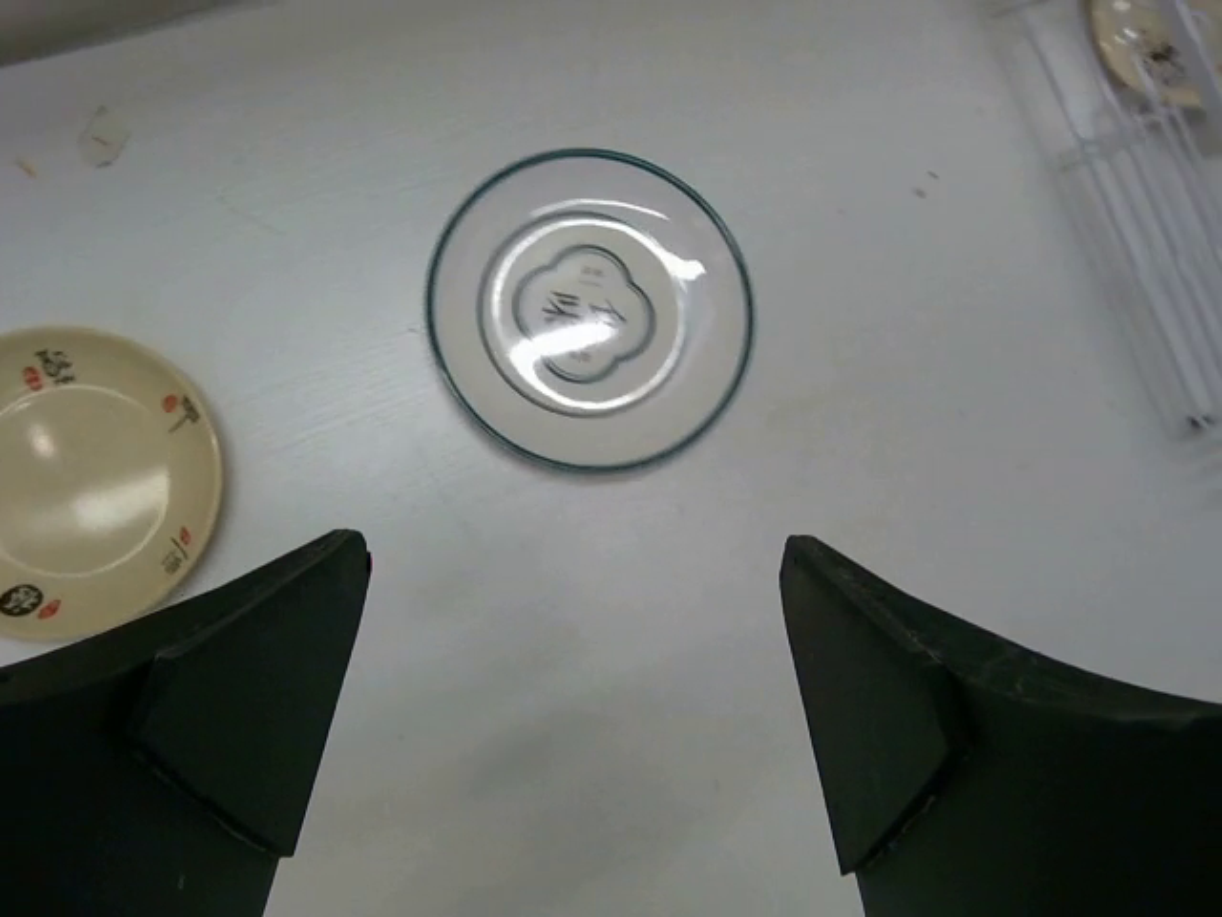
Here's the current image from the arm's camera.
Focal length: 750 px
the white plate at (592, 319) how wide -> 184 mm
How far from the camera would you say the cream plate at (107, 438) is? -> 377 mm
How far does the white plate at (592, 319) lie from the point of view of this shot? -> 422 mm
